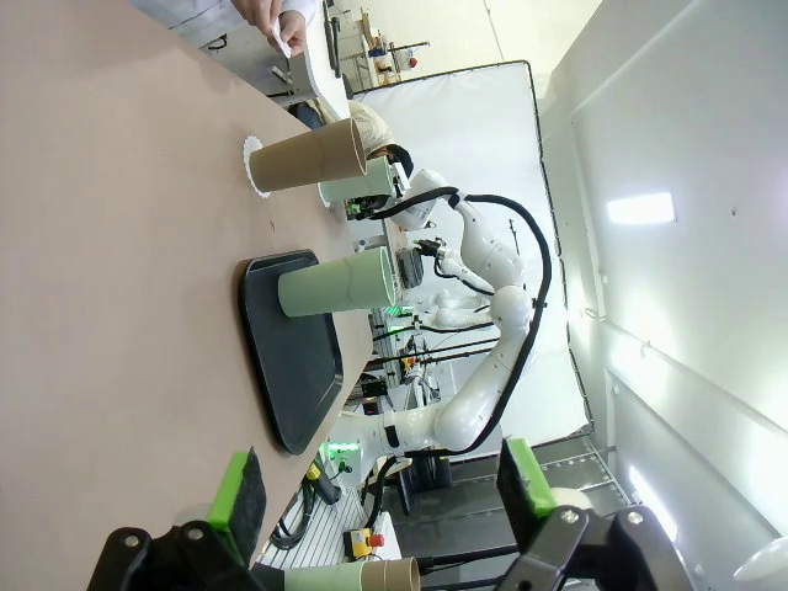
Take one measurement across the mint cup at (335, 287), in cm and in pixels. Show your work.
Real size ≈ 7.0 cm
Edge pixels: (332, 261), (339, 311)
Apparent size = √((339 - 332)² + (311 - 261)²) = 50 px
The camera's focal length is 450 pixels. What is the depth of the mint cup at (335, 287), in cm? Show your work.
Depth = focal length × real size / apparent size = 450 × 7.0 / 50 = 63.0 cm
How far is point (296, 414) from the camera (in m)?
0.60
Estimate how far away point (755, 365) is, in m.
1.78
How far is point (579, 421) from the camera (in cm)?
376.4
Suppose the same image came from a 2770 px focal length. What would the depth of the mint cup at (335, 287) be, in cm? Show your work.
Depth = focal length × real size / apparent size = 2770 × 7.0 / 50 = 387.8 cm
